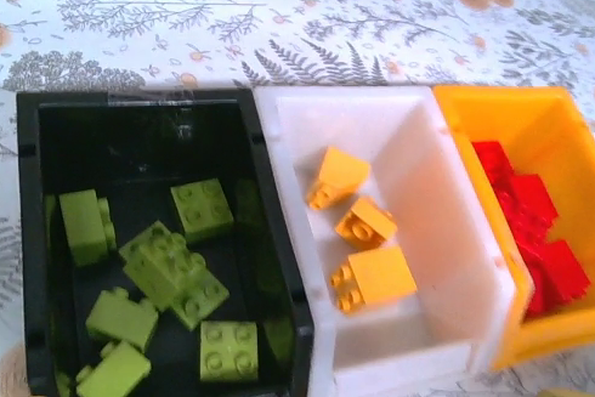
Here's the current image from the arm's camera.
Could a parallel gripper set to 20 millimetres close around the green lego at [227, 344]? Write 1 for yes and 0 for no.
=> 0
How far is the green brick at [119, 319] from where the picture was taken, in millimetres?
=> 241 millimetres or so.
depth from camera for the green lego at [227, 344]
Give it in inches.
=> Roughly 10.3 inches from the viewpoint.
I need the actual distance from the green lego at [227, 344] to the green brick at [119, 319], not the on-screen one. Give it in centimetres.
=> Best guess: 5.9 centimetres.
